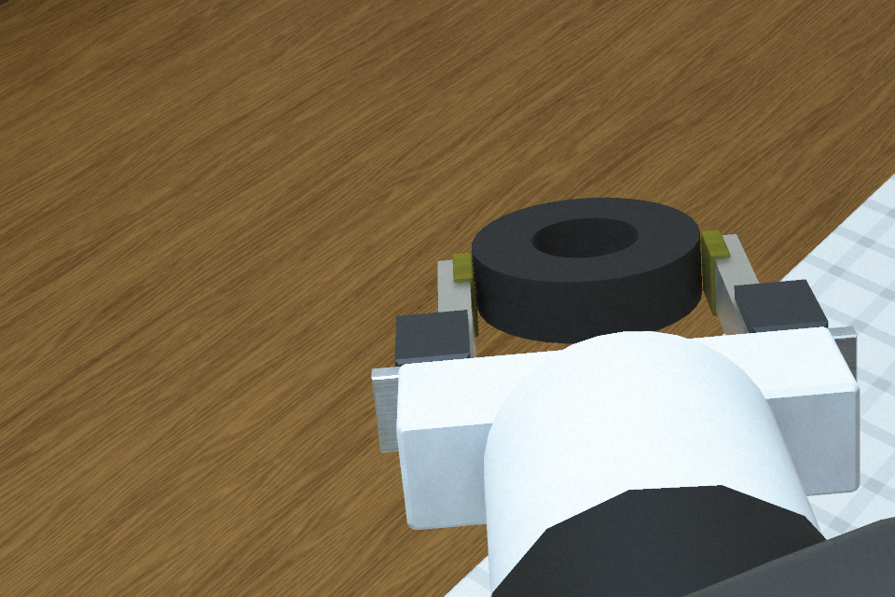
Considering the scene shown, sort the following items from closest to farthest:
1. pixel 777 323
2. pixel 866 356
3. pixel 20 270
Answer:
pixel 777 323, pixel 866 356, pixel 20 270

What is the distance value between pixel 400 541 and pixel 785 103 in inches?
36.65

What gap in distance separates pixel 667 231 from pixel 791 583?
25.3 centimetres

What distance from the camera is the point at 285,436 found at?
1875 mm

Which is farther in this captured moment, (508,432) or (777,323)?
(777,323)

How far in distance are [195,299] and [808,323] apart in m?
1.672

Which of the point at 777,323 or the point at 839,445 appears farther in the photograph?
the point at 777,323

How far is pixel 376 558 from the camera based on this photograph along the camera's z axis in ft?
5.700

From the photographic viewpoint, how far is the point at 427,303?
2038 mm

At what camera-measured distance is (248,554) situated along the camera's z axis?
1747 mm

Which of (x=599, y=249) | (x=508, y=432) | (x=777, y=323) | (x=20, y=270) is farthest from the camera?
(x=20, y=270)

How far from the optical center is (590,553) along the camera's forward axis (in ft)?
0.988

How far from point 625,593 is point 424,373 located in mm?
143

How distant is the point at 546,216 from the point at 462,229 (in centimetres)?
161.8

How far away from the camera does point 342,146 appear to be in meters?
2.289

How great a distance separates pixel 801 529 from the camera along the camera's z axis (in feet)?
1.016

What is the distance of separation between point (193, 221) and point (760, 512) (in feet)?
6.264

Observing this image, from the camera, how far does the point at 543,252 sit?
520 mm

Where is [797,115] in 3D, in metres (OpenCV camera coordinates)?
(0.475, -0.248, 2.312)

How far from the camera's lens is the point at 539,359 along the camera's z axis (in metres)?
0.422

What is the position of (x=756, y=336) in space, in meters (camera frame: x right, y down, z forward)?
(0.076, 0.009, 0.422)

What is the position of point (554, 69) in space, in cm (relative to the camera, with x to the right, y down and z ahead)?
(15.1, -32.4, 241.7)

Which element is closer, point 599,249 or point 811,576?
point 811,576
